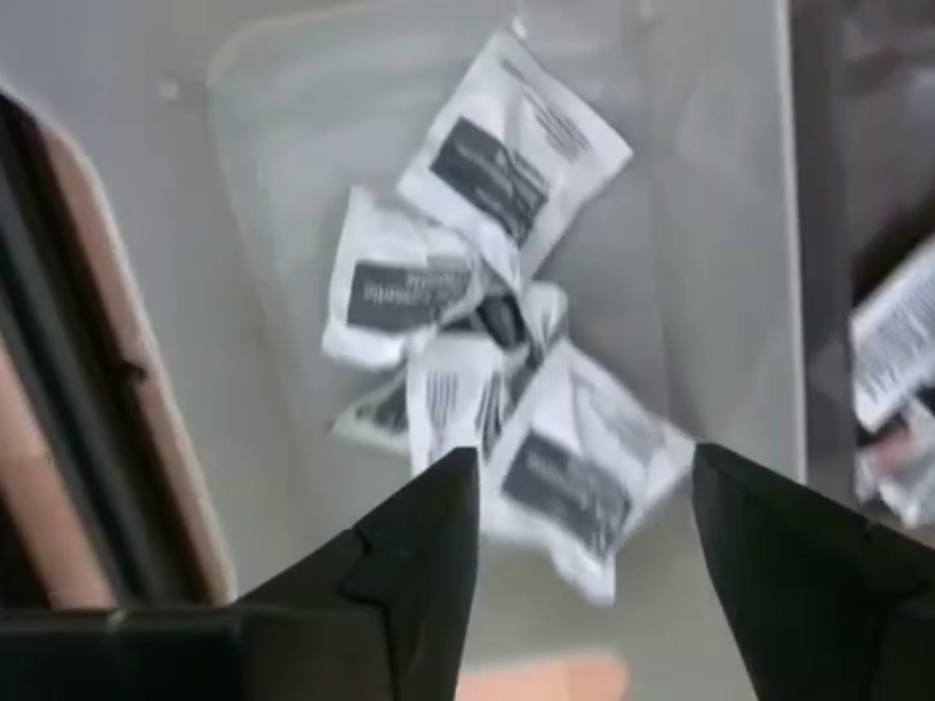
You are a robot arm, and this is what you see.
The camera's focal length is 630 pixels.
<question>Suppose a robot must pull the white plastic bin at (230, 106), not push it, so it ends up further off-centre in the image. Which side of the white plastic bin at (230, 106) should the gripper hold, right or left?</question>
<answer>left</answer>
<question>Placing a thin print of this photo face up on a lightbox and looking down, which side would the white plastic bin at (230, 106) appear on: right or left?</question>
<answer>left</answer>
